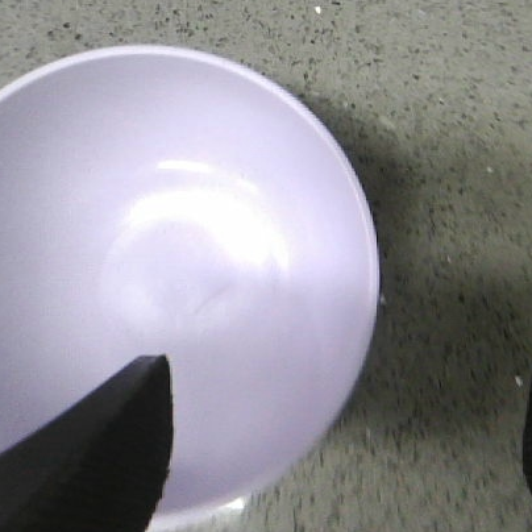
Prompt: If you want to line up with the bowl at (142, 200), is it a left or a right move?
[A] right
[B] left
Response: [B] left

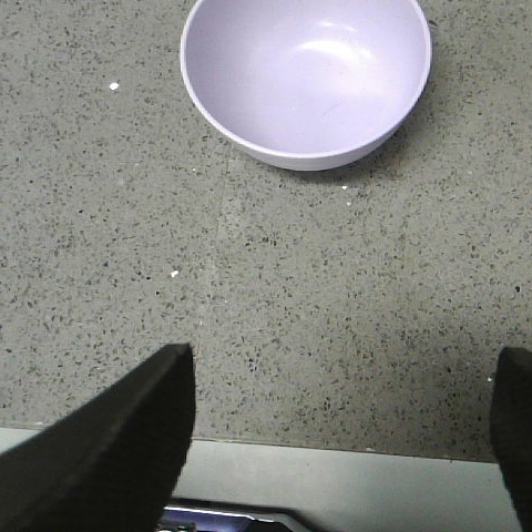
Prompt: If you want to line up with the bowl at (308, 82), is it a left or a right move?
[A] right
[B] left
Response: [B] left

